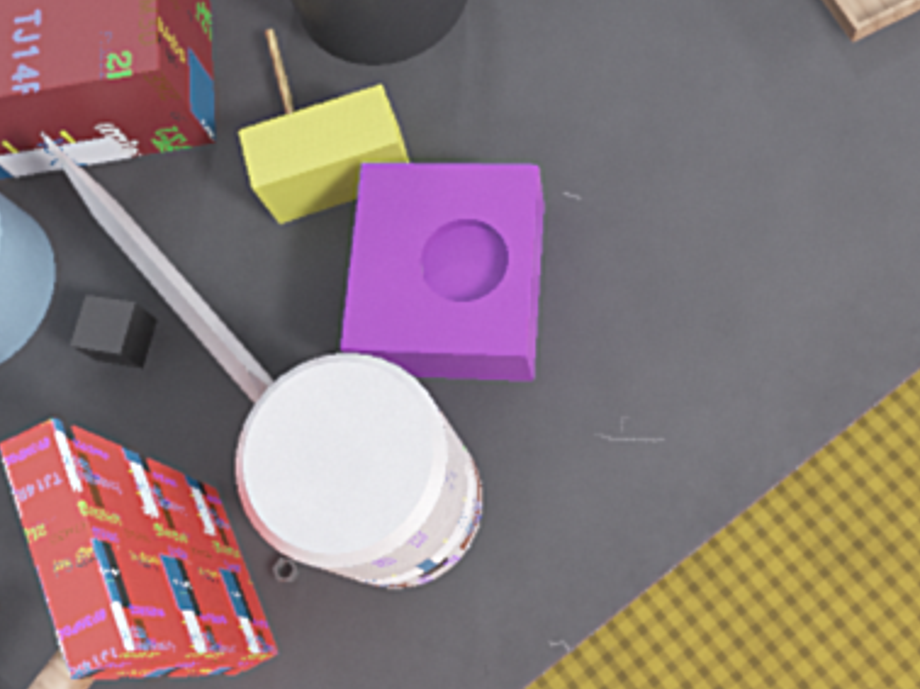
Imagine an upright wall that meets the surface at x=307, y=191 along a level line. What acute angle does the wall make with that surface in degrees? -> 0
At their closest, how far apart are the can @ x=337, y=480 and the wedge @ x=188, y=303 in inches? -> 1
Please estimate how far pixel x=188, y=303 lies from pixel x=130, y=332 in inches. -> 3
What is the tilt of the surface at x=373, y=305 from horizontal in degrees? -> 0
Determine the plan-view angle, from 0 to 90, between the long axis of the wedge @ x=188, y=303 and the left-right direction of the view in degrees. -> 48
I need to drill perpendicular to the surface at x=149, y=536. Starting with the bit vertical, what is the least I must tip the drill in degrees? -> 90
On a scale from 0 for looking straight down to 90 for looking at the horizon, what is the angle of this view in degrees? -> 19
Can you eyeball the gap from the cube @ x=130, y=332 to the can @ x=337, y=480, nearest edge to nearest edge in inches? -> 4
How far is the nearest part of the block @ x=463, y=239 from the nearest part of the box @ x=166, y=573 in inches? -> 3
